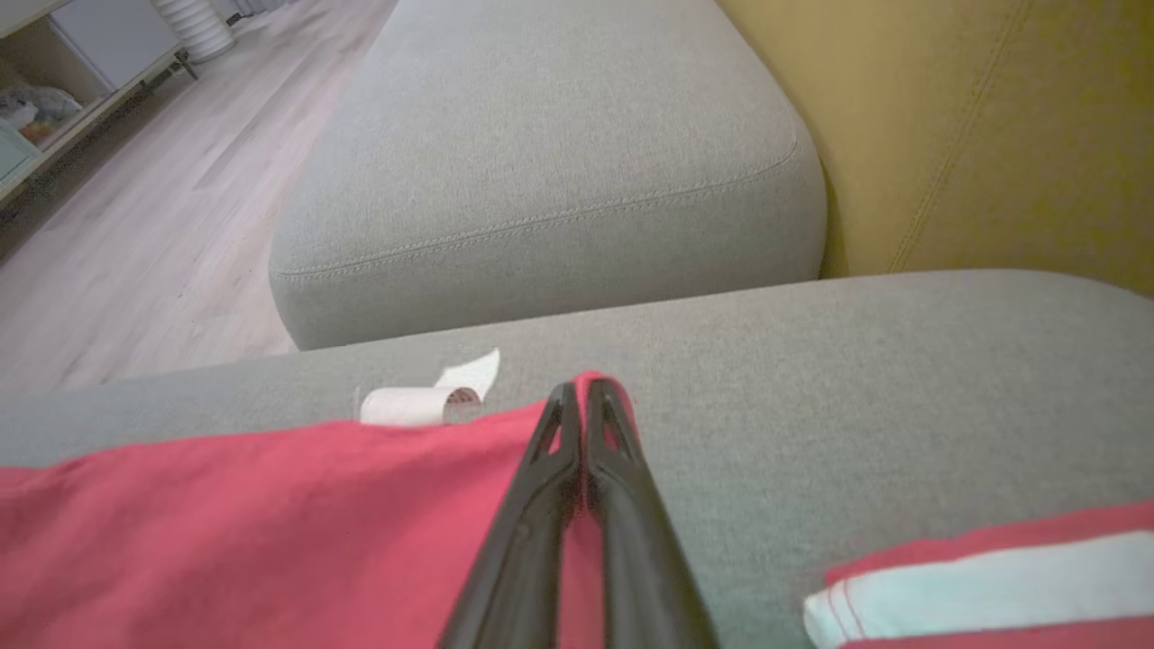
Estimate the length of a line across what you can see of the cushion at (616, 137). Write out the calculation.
Physical size ~ 49.3 cm
Edges: (298, 182), (795, 113)
Apparent size = sqrt((795 - 298)**2 + (182 - 113)**2) = 502 px
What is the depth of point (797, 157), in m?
0.370
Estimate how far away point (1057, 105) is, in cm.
23.4
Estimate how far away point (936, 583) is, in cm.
11.6
